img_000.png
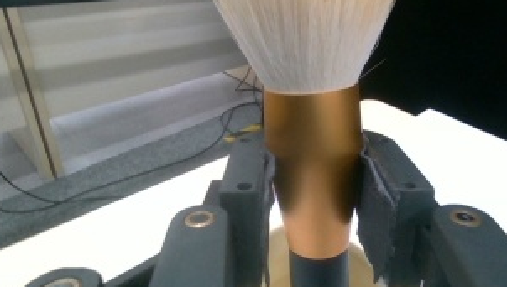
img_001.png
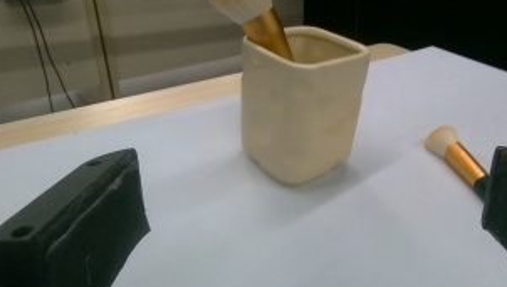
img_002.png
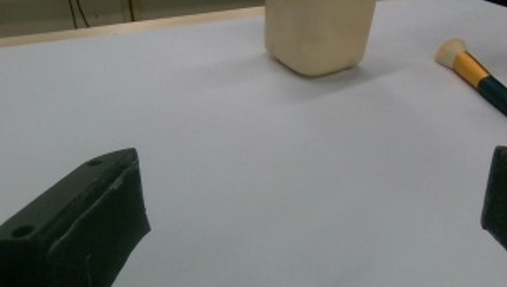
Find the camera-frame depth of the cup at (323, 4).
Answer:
Approx. 0.29 m
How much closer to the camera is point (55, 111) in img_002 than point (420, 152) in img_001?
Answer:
0.08 m
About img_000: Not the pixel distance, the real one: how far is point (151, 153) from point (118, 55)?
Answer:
Approx. 0.43 m
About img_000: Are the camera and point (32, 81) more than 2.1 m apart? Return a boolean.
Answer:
False
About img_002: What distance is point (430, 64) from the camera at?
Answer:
Approx. 0.37 m
